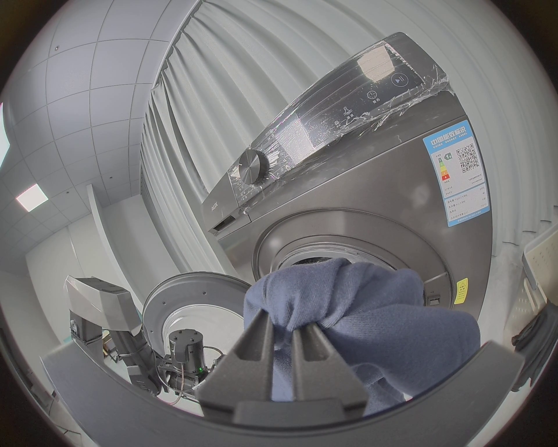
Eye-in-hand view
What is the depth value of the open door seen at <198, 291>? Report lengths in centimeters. Around 35.5cm.
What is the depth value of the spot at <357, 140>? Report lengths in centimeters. Around 15.3cm.
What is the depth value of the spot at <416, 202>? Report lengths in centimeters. Around 14.4cm.
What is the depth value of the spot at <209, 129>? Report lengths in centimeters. Around 98.8cm.
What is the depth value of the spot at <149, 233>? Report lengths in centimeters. Around 322.0cm.
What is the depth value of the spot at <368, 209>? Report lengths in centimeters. Around 18.5cm.
